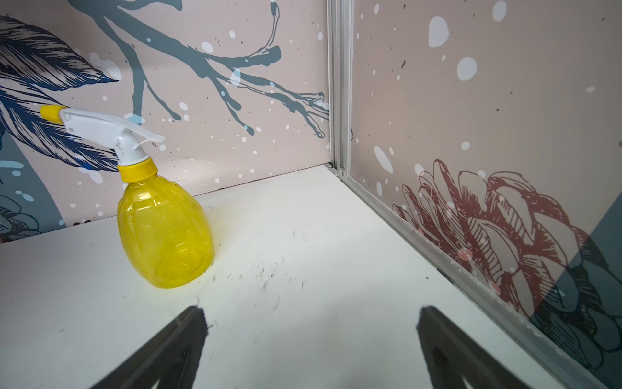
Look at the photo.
How far should the end effector advance along its axis to be level with the yellow spray bottle located at [165, 232] in cm?

Around 12.6 cm

Give the horizontal offset in the image from the fingertips to the yellow spray bottle located at [165, 232]. In cm, please.

Left: 15.8 cm

